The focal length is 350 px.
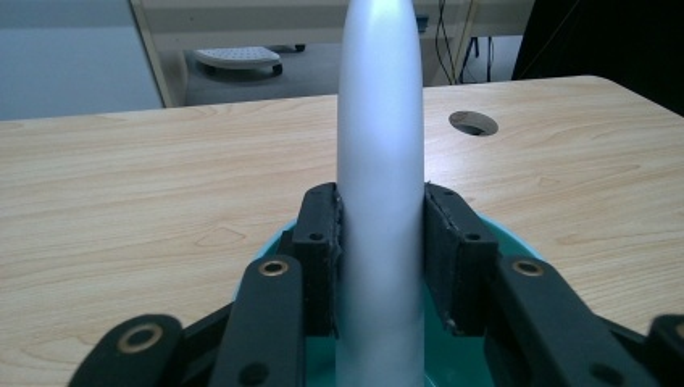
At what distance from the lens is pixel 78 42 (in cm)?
104.7

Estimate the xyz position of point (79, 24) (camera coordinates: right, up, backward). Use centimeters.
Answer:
(-77.1, 49.7, -102.1)

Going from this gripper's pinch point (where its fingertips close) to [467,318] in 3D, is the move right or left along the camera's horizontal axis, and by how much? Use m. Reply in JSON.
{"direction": "right", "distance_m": 0.017}

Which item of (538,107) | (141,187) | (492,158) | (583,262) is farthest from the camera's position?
(538,107)

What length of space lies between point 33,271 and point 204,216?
0.319 feet

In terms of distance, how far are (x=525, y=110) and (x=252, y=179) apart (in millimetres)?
301

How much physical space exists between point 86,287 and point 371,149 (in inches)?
7.73

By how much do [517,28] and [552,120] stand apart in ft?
4.18

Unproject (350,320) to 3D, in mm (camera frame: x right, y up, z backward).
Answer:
(2, -33, -90)

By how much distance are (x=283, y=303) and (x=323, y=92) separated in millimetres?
1633

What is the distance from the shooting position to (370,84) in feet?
0.29

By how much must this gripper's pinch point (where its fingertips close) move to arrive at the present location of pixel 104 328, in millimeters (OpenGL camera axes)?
(-132, -62, -66)

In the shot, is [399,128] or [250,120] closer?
[399,128]

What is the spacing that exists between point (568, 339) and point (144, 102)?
141.3cm

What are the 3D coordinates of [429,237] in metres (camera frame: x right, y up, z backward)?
(0.022, -0.011, -0.090)

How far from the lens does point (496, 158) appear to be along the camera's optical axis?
309 millimetres

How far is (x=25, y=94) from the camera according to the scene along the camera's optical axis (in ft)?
3.64

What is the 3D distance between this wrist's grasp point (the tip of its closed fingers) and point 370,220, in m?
0.03

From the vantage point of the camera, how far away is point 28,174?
0.865ft

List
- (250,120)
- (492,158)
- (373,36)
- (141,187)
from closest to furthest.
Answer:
(373,36) < (141,187) < (492,158) < (250,120)

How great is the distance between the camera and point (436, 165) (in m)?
0.30

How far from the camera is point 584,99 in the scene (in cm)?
40.8

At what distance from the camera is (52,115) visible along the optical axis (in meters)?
1.17

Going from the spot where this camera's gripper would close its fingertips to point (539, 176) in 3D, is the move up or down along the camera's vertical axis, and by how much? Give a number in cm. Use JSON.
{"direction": "up", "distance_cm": 2.2}

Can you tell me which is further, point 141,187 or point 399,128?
point 141,187

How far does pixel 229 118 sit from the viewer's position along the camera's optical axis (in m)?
0.34

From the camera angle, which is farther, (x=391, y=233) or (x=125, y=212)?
(x=125, y=212)
